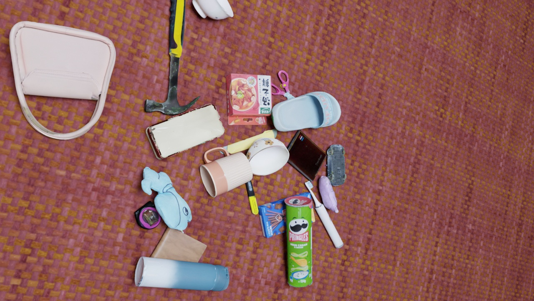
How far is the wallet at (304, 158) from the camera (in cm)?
108.3
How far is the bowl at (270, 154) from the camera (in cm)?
99.2
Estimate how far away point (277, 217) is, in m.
1.036
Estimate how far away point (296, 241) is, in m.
0.979
